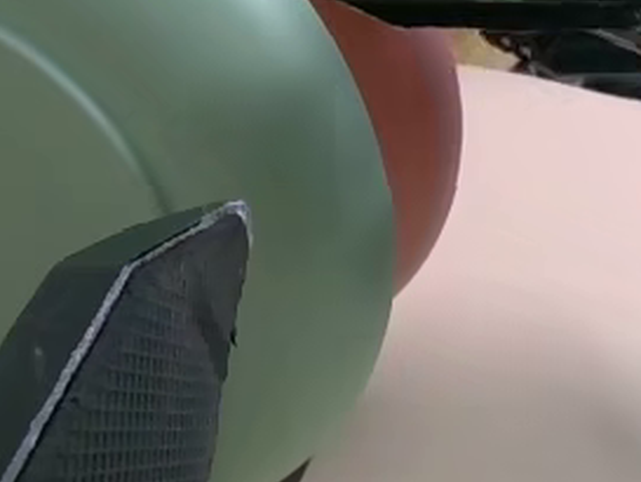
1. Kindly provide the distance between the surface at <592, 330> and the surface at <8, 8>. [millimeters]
roughly 277 millimeters
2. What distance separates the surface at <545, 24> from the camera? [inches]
Around 6.2 inches.
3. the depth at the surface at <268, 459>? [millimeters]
Maybe 229 millimeters.
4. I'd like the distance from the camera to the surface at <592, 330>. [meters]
Around 0.380 meters.
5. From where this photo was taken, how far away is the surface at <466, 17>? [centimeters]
The depth is 15.5 centimeters.
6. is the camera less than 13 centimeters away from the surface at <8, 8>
no
